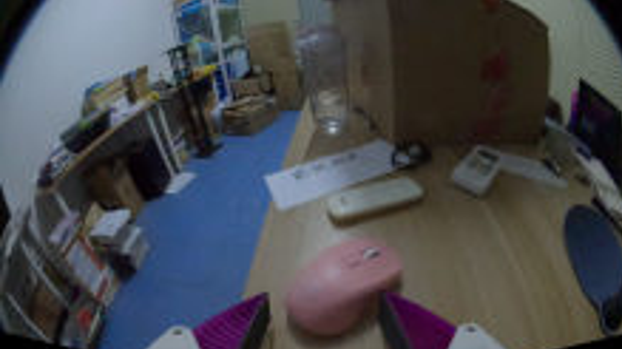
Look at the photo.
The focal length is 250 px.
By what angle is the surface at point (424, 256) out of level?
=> around 0°
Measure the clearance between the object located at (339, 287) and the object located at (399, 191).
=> around 5 cm
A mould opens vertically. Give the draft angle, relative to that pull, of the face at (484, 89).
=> around 1°
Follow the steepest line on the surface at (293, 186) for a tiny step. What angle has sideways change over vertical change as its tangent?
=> around 89°
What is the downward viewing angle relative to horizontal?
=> around 32°
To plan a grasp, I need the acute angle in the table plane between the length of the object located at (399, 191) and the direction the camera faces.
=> around 84°
